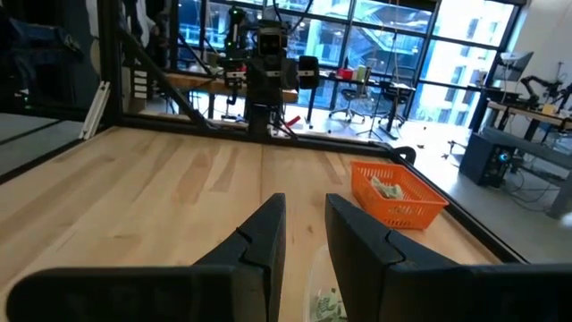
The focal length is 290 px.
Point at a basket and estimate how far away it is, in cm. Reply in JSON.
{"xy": [409, 213], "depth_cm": 44.1}
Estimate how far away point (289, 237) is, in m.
0.397
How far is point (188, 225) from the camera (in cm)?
38.7
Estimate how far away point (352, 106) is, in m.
4.290
